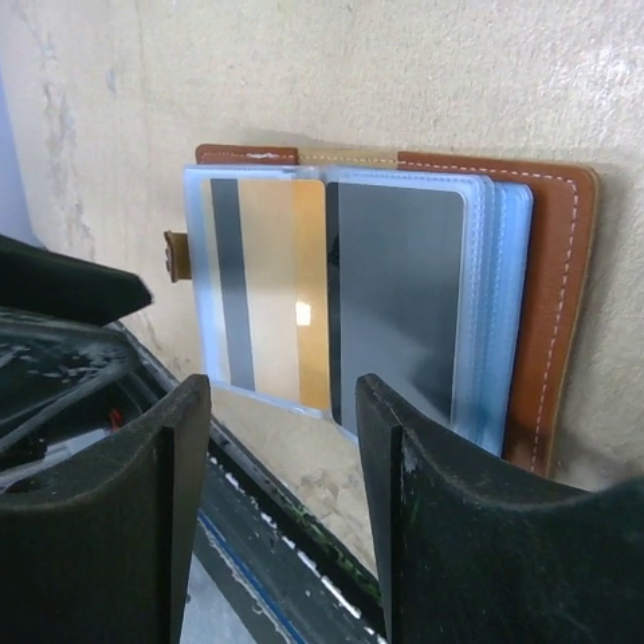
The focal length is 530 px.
Given the fingertips' 0.2 m straight-line range, does the leather cover at pixel (565,188) lie out of range? (Y/N)
N
With the leather cover at pixel (565,188) as the goal, is the required motion of the dark grey card to the left or to the right in the image?
Right
